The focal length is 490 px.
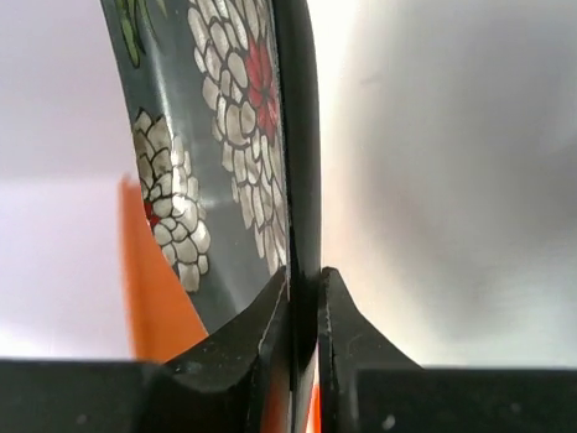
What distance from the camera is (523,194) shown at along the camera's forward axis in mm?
201

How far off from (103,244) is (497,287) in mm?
874

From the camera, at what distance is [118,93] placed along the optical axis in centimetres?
77.4

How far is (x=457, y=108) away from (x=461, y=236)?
6.6cm

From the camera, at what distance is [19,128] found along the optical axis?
2.723 ft

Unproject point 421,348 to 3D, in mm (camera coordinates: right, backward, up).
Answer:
(82, -291, -81)

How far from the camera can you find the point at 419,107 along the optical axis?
0.278 meters

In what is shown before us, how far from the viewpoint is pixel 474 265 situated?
0.775 feet

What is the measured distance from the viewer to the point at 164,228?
0.894 feet

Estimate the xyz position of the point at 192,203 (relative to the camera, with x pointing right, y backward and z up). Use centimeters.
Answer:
(-4.9, -25.4, 0.7)

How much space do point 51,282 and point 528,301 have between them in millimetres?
905

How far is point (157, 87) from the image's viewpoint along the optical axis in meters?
0.221

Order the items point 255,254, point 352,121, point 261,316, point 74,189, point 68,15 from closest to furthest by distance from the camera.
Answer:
point 261,316
point 255,254
point 352,121
point 68,15
point 74,189

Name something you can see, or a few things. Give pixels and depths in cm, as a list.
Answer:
- plate [223, 104]: 19.7 cm

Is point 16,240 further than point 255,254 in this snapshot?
Yes

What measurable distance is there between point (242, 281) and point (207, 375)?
0.160 m

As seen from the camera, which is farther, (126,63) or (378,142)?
(378,142)

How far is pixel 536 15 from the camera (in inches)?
7.39
